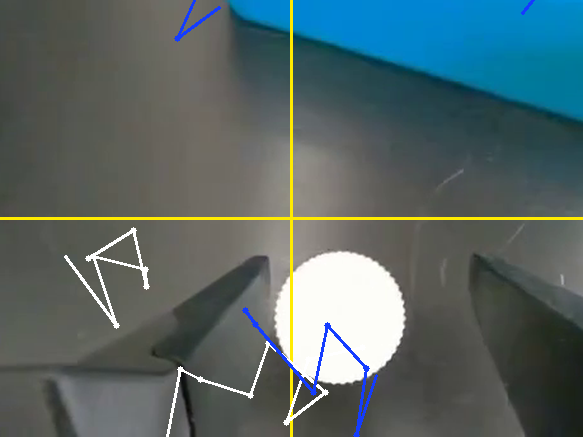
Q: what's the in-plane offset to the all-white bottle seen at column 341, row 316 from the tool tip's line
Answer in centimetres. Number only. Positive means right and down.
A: (-1.0, +0.3)
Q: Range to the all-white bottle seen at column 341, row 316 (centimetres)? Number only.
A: 9.7
